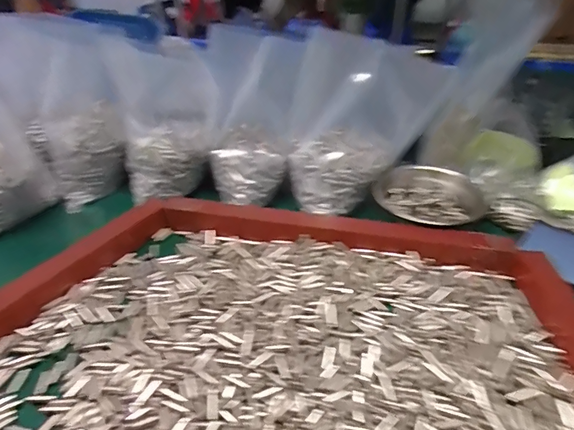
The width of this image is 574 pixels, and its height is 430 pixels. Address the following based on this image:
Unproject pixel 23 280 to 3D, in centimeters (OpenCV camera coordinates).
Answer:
(-25.4, 6.3, 37.7)

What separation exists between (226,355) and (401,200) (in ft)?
0.93

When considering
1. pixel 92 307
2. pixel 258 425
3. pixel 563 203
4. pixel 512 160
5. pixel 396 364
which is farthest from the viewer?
pixel 512 160

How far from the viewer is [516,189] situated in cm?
49.3

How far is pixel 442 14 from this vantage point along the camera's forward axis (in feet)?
8.00

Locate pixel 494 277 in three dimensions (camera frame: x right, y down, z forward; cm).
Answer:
(21.6, 6.5, 40.6)

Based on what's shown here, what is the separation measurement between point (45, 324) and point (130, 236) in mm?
128

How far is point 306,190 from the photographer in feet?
1.62

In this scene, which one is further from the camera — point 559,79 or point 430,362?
point 559,79

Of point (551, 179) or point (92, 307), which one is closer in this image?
point (92, 307)

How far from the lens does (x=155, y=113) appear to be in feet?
1.75

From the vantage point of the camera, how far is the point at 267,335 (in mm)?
349

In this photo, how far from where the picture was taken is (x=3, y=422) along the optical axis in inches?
11.84

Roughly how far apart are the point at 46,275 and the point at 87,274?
0.149 feet

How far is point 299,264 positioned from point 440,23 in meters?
2.66

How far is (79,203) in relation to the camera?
55.9 centimetres

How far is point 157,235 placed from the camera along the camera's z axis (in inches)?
19.32

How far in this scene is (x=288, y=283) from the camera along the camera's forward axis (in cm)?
41.1

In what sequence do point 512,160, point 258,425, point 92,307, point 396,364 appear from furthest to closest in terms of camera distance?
point 512,160
point 92,307
point 396,364
point 258,425

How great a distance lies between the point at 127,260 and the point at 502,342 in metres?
0.39

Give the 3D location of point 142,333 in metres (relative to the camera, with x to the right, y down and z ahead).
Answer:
(-0.135, 0.110, 0.364)

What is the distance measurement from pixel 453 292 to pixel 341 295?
110 millimetres

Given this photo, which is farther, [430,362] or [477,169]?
[477,169]
